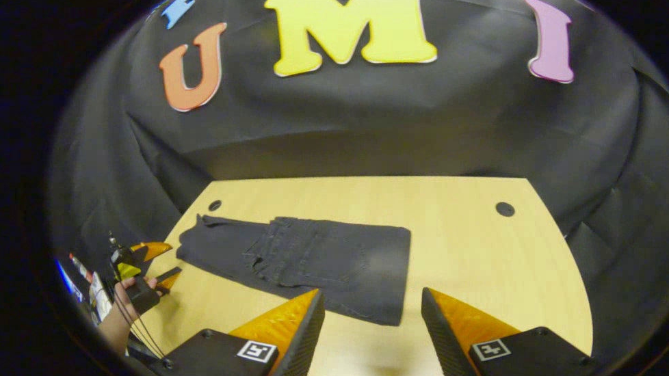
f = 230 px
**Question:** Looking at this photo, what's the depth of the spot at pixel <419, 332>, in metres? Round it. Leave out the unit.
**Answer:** 0.27

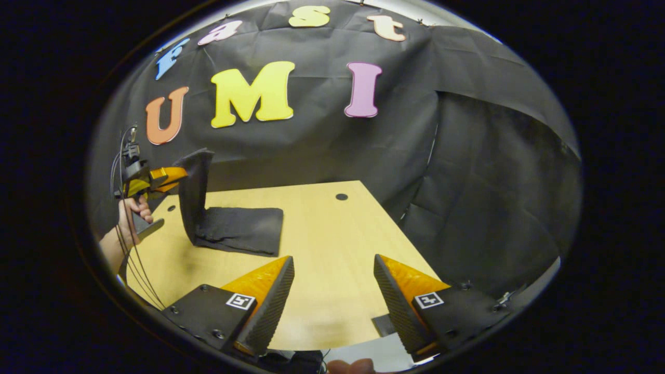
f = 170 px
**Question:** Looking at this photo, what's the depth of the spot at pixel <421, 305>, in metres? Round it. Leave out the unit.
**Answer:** 0.06

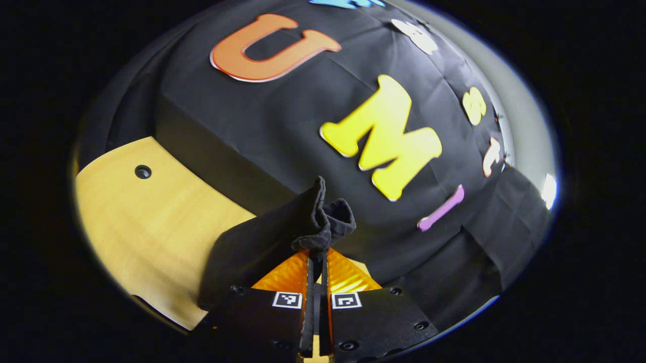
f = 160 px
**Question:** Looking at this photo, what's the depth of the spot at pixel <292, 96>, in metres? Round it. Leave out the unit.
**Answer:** 0.36

